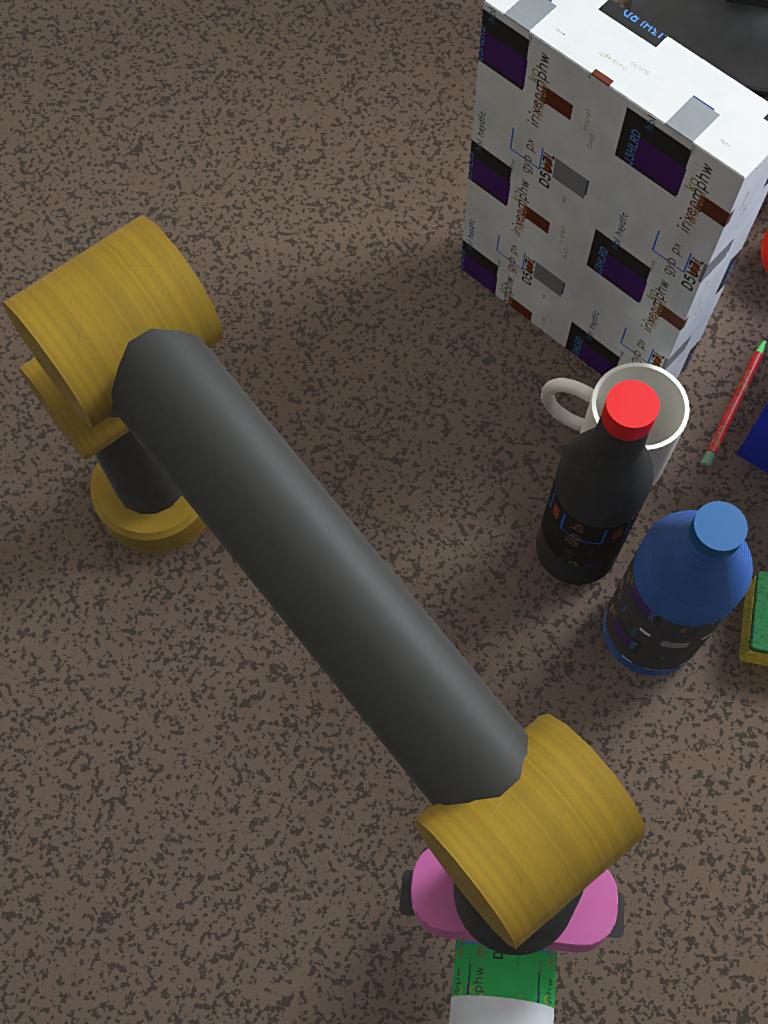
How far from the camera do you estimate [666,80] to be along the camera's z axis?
0.70m

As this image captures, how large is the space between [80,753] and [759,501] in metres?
0.53

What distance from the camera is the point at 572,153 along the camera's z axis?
77.3 cm

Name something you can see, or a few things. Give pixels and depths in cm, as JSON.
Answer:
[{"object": "bottle", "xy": [599, 488], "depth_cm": 74.7}, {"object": "box", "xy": [608, 179], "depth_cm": 76.6}]

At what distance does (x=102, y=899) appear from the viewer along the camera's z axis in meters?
0.81

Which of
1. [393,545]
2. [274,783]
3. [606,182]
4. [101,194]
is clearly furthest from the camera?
[101,194]

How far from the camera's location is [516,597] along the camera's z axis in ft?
2.91

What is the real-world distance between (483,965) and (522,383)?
0.45m

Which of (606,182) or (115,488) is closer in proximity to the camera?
(606,182)

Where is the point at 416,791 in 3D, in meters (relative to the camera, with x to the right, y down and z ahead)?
(0.022, 0.191, 0.836)

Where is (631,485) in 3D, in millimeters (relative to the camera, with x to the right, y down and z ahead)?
(151, -16, 746)

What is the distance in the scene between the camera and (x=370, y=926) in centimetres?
80.4

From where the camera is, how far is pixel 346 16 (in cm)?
109.1

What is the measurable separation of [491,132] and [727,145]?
7.36 inches

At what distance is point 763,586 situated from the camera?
0.85 meters

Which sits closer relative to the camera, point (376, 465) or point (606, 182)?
point (606, 182)

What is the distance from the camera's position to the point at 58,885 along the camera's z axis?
815mm

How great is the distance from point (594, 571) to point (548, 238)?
0.24 metres
